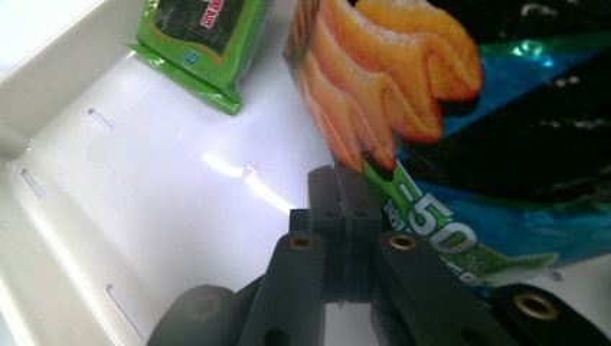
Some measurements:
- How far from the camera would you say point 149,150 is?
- Roughly 0.185 m
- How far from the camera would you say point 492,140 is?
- Roughly 0.074 m
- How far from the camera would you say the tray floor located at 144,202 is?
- Roughly 0.169 m
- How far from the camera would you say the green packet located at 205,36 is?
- Roughly 0.183 m
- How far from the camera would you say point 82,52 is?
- Roughly 0.213 m
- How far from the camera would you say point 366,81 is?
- Roughly 0.079 m
